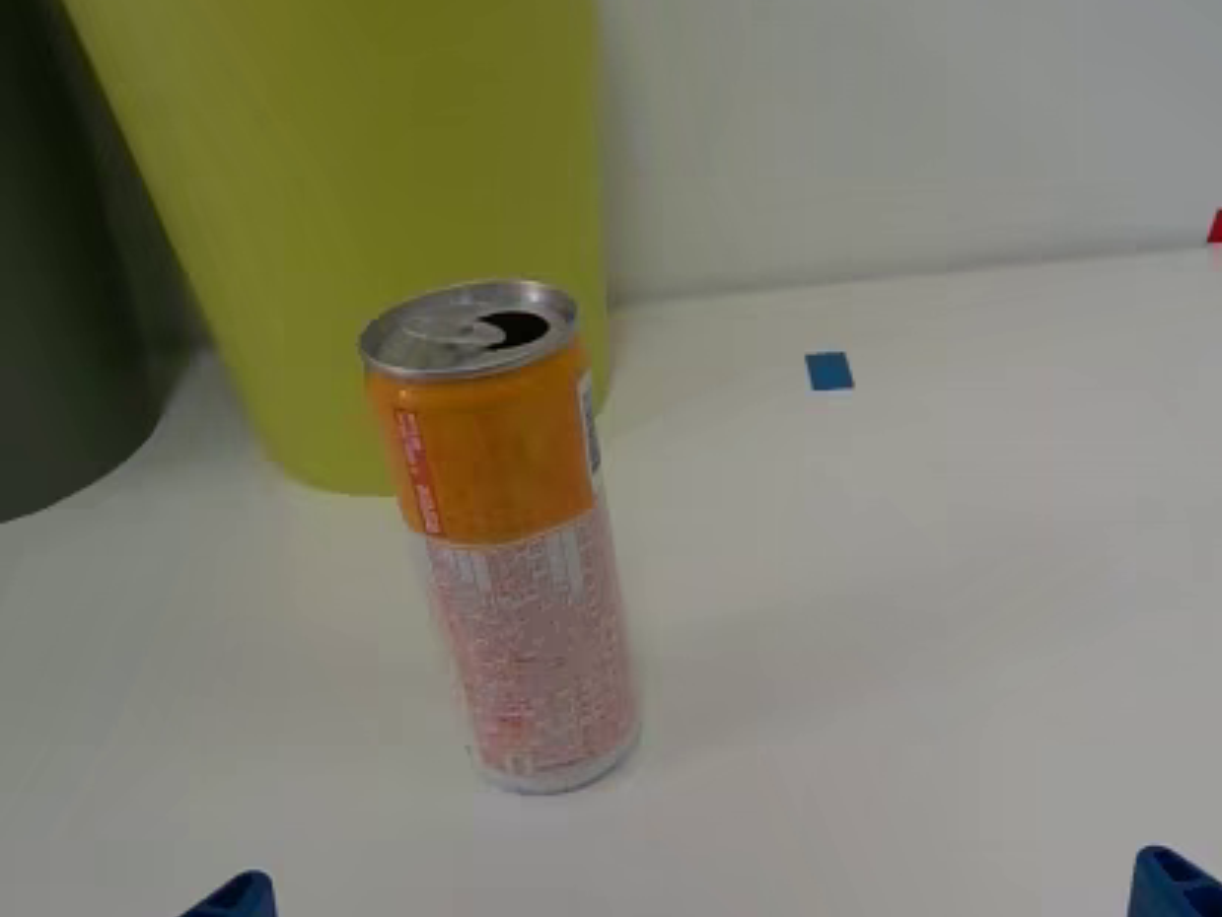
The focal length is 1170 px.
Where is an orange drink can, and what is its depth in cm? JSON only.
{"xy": [489, 433], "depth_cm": 25.7}
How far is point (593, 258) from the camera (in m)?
0.482
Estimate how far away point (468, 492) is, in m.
0.265
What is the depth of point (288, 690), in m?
0.373
